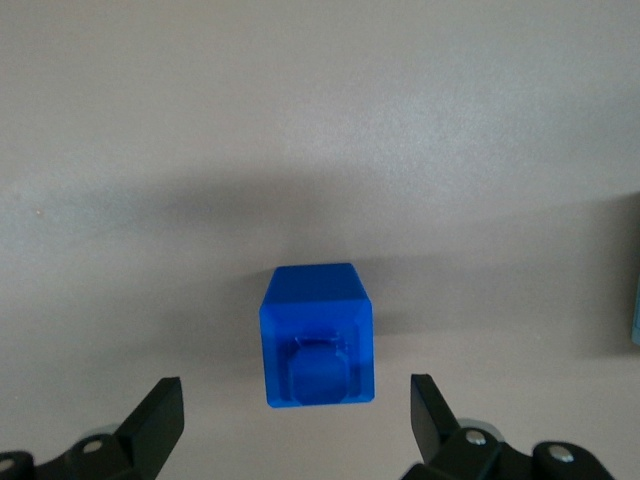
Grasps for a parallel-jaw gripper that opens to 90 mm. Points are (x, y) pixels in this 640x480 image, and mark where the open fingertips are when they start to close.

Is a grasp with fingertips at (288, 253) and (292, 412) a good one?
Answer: Yes

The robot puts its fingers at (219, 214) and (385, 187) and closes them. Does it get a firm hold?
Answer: No

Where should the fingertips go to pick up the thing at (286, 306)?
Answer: [[244, 339], [394, 331]]

